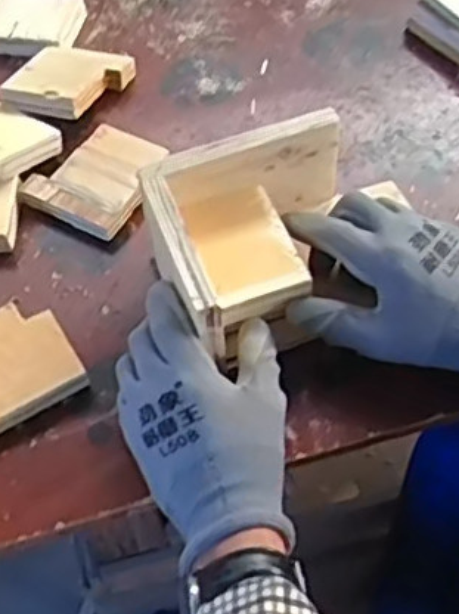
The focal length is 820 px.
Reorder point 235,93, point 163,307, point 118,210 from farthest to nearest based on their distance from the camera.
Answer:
1. point 235,93
2. point 118,210
3. point 163,307

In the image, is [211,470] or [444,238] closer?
[211,470]

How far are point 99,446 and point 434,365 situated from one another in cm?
22.1

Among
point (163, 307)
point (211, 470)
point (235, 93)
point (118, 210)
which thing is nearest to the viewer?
point (211, 470)

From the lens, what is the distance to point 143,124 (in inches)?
27.95

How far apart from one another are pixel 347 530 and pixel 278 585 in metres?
0.724

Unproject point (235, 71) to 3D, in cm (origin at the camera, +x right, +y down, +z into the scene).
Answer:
(0.5, -21.1, 73.7)

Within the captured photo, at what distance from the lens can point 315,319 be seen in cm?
54.0

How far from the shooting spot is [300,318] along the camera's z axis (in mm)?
548

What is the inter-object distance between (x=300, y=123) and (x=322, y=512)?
0.661 meters

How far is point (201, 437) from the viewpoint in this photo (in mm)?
468

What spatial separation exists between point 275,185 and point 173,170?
82mm

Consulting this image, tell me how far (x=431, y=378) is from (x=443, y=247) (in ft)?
0.281

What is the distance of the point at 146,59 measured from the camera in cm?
73.7

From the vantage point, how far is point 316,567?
1101mm

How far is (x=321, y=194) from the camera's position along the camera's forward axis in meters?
0.614

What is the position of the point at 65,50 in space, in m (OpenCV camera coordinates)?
(-0.146, -0.228, 0.722)

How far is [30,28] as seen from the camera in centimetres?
74.1

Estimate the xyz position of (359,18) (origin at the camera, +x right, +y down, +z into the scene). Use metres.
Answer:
(0.117, -0.262, 0.752)

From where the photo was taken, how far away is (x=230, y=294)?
1.736 feet

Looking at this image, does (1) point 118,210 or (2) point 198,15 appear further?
(2) point 198,15

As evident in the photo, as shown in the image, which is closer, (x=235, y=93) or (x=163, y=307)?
(x=163, y=307)

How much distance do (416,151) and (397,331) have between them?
205 mm
